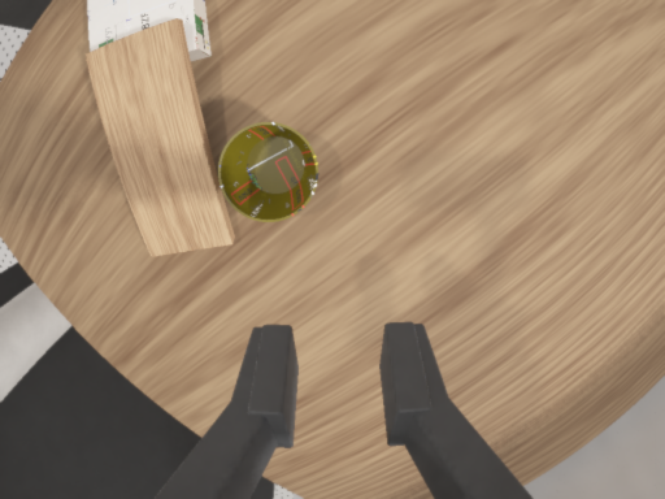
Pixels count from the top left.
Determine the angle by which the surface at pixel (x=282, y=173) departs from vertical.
About 90 degrees.
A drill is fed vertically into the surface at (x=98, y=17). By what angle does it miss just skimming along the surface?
About 90 degrees.
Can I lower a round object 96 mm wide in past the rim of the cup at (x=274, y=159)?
No.
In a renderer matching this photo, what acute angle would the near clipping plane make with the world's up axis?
About 69 degrees.
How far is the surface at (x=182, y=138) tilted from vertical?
About 78 degrees.
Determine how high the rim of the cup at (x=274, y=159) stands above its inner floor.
About 30 mm.
